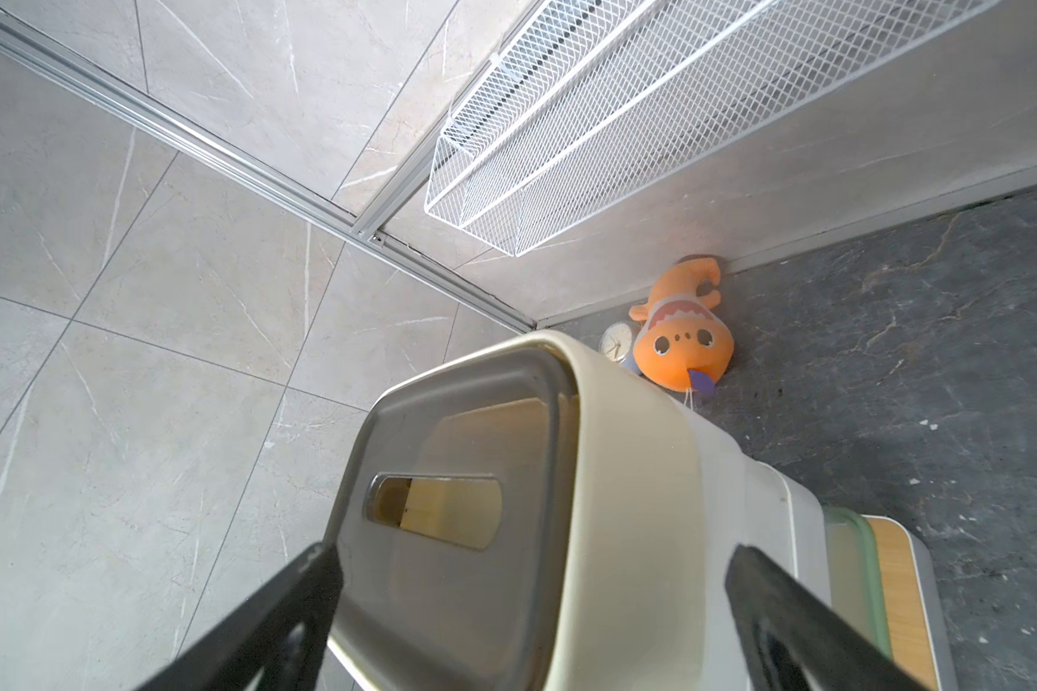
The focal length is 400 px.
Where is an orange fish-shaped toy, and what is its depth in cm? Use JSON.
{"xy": [685, 345], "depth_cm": 50.3}
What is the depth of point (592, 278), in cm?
75.3
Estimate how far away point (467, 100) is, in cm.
42.6
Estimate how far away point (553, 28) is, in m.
0.358
